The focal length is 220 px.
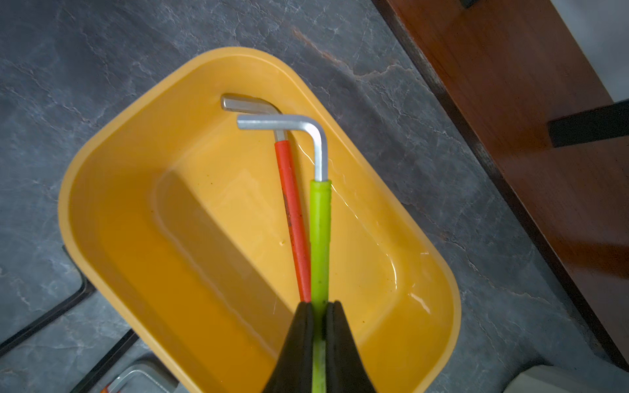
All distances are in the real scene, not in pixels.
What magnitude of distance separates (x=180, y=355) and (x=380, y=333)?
0.157 m

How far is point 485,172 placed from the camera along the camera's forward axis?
0.727ft

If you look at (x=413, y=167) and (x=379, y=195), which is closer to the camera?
(x=379, y=195)

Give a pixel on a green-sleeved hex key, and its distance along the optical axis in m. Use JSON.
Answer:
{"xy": [319, 238], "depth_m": 0.077}

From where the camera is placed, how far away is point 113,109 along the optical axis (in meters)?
0.188

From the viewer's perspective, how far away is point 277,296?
19.5 centimetres

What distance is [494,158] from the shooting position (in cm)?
20.7

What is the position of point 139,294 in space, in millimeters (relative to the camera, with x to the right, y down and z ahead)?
(-108, 59, 136)

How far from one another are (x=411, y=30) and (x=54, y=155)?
32.5 centimetres

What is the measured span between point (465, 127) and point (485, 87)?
0.125ft

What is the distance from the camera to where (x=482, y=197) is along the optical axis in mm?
221

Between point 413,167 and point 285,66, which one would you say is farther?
point 413,167

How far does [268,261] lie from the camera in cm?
19.5

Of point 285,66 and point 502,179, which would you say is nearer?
point 285,66

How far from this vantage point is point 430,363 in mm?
149

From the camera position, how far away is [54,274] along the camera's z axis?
18.0 centimetres

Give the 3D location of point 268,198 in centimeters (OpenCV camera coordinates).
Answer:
(-4.1, 0.5, 19.6)

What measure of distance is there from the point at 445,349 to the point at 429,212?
0.355 feet
